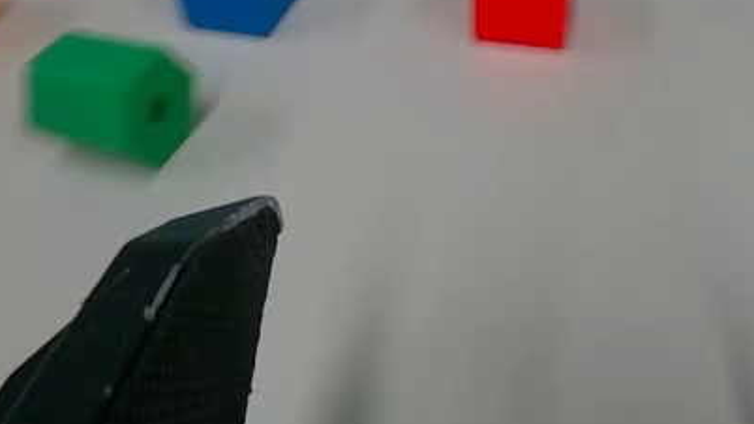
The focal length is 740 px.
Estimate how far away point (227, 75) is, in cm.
22.0
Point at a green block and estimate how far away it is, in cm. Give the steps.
Pixel: (107, 92)
Edges: (95, 147), (125, 40)
Size in pixels = sqrt((125 - 95)**2 + (147 - 40)**2) = 111 px
Physical size ~ 2.7 cm
Depth = focal length * physical size / size in pixels = 740 * 2.7 / 111 = 18.0 cm
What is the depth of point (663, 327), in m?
0.151
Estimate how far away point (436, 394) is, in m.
0.141
